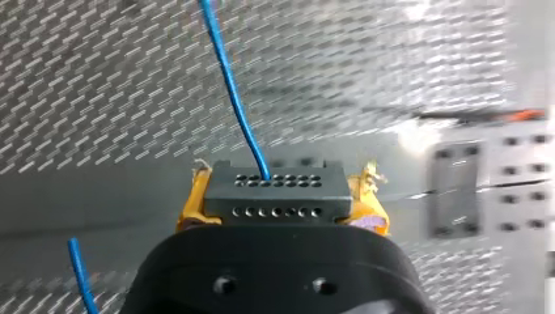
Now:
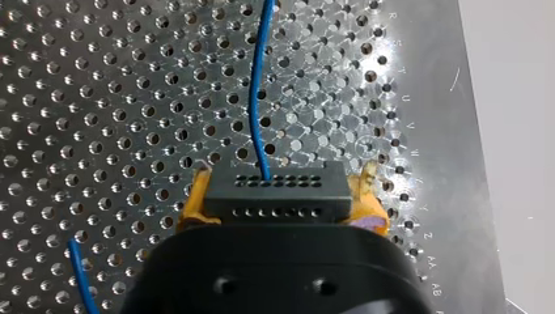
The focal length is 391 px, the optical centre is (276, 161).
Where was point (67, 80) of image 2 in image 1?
out of view
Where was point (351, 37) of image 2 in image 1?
out of view
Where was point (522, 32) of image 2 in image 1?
out of view
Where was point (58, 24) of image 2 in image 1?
out of view
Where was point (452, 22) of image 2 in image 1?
out of view
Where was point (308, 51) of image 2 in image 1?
out of view
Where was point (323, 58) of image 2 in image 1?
out of view
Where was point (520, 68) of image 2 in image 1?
out of view
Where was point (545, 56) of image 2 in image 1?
out of view
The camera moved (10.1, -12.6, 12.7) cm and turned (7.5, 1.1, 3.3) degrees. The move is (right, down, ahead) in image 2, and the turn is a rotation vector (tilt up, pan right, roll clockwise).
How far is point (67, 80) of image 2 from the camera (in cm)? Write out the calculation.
Match in image 1: out of view, so can't triangulate
Depth: about 27.9 cm
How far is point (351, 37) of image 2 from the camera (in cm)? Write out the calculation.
Match in image 1: out of view, so can't triangulate
Depth: about 28.3 cm
